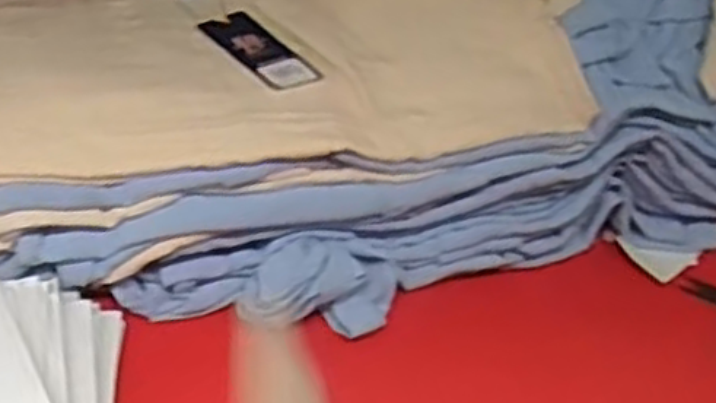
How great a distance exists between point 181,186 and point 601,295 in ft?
1.14

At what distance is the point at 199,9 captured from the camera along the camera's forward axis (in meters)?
0.82

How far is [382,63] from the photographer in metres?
0.79

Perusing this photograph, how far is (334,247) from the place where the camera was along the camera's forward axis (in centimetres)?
69.8

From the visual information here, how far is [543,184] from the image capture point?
2.516ft

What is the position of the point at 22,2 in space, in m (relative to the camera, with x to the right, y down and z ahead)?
(-0.283, -0.169, 0.799)

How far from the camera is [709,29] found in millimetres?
840

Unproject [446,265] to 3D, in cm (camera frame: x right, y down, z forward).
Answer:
(6.3, 4.8, 74.6)

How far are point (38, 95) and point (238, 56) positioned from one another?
0.16 metres

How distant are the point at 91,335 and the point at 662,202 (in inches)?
18.52

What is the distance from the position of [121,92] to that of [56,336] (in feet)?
0.62

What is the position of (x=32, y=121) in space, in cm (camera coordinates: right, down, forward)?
(-22.3, -5.5, 64.7)

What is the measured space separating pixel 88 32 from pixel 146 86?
0.307 feet

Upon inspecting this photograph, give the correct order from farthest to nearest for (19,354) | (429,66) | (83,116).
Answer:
(429,66), (83,116), (19,354)

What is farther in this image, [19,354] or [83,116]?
[83,116]

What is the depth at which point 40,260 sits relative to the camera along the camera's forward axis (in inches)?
25.16

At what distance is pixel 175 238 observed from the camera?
0.67 meters

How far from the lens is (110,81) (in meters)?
0.70

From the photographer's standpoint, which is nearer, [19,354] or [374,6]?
[19,354]

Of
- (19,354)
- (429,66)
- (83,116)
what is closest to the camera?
(19,354)

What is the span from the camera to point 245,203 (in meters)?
0.68

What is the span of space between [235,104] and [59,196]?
14.6 centimetres
